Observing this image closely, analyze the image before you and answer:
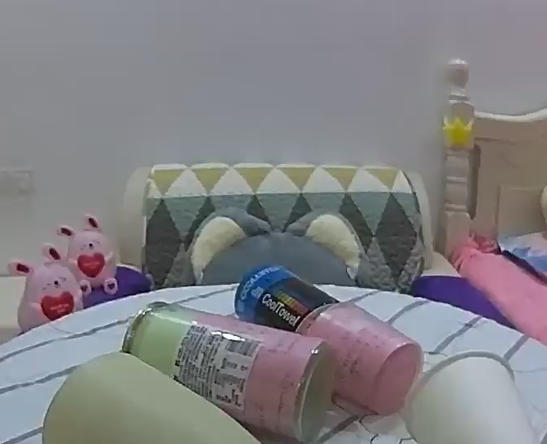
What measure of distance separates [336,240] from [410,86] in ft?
1.71

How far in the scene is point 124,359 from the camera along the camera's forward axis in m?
0.24

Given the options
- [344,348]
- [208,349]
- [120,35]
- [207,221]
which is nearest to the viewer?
[208,349]

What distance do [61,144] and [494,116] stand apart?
1.19 metres

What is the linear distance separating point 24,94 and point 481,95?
1.27 m

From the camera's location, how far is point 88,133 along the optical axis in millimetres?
1326

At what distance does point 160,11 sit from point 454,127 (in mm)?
816

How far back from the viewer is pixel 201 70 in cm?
129.3

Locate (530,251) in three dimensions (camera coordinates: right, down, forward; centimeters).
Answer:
(65.3, 4.8, 116.6)

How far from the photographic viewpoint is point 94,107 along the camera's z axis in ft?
4.30

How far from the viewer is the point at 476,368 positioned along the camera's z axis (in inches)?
9.97

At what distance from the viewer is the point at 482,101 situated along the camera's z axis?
4.278ft

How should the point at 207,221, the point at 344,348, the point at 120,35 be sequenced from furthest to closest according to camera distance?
the point at 120,35, the point at 207,221, the point at 344,348

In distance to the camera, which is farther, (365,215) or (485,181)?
(485,181)

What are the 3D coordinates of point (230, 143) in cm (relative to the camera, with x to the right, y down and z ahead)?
(-11.0, -20.9, 133.3)

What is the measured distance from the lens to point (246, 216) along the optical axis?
1.11 metres

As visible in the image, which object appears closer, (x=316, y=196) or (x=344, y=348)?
(x=344, y=348)

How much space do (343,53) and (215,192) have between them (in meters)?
0.51

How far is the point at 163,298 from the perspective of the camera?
544 millimetres

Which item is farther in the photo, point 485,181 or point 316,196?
point 485,181

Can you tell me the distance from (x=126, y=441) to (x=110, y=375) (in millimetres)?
42

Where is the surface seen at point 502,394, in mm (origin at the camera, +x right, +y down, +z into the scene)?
(123, 84, 236)

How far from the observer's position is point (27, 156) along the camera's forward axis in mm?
1336
